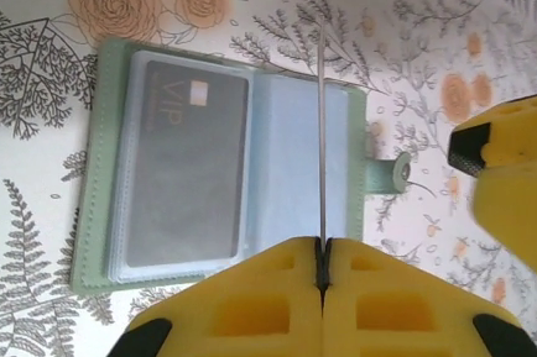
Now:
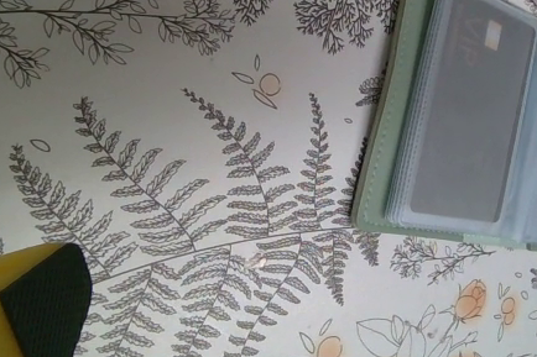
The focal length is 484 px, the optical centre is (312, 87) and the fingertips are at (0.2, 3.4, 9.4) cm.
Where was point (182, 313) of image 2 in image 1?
out of view
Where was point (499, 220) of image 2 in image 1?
[238, 253]
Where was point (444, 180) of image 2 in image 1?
[165, 232]
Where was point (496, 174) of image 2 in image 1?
[226, 214]
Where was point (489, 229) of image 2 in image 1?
[228, 264]
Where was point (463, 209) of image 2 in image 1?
[193, 253]
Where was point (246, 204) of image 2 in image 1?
out of view
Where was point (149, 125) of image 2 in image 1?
out of view
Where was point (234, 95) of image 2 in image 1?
out of view
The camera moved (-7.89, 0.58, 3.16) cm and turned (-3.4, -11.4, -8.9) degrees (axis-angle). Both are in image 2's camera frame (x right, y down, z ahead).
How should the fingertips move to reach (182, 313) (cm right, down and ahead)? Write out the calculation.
Match in image 1: out of view, so can't triangulate
Depth by eye ~ 14.7 cm
Right of the camera = (x - centre x) * depth / focal length = (182 - 312) * 14.7 / 484 = -3.9 cm
Down from the camera = (y - centre y) * depth / focal length = (313 - 87) * 14.7 / 484 = 6.9 cm
From the fingertips = (right, down, depth) - fingertips = (-3.9, 6.9, 14.7) - (0.2, 3.4, 9.4) = (-4.1, 3.5, 5.3) cm
Between the fingers? no
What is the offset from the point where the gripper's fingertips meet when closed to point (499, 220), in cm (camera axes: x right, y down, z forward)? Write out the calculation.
Match in image 1: (238, 253)
Lens distortion: small
Corrected for the turn = (238, 253) rotated by (3.4, 11.4, 8.9) degrees = (313, 214)
Disparity in x = 313 - 499 = -186 px
Pixels from centre = 313 - 312 = 1 px
Depth = (focal length * move right - pixels from centre * move ahead) / disparity = (484 * (-7.89) - 1 * 3.16) / (-186) = (-3818.76 - 3.16) / (-186) = -3821.92 / (-186) = 20.5 cm
Right of the camera = (x - centre x) * depth / focal length = (499 - 312) * 20.5 / 484 = 7.9 cm
Down from the camera = (y - centre y) * depth / focal length = (220 - 87) * 20.5 / 484 = 5.6 cm
From the fingertips = (right, down, depth) - fingertips = (7.9, 5.6, 20.5) - (0.2, 3.4, 9.4) = (7.7, 2.2, 11.1) cm
Between the fingers? no
